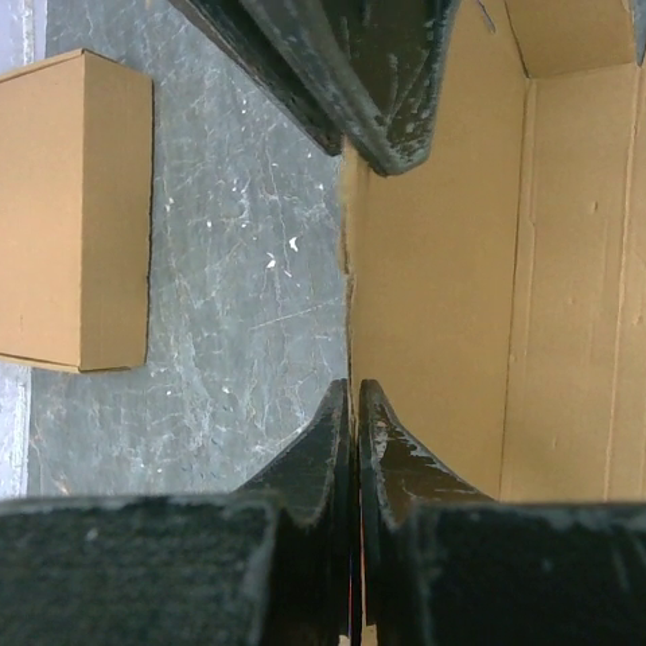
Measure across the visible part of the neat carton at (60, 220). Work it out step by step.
Physical size ≈ 26.0 cm
Opposite edges: (57, 369), (65, 54)
Size in the image = √((65 − 57)² + (369 − 54)²) = 315 px
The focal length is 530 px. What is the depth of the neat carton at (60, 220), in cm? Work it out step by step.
Depth = focal length × physical size ÷ size in the image = 530 × 26.0 ÷ 315 = 43.7 cm
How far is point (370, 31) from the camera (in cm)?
8.1
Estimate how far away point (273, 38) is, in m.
0.080
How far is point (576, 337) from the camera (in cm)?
29.1
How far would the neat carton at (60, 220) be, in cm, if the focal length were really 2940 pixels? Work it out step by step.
Depth = focal length × physical size ÷ size in the image = 2940 × 26.0 ÷ 315 = 242.7 cm
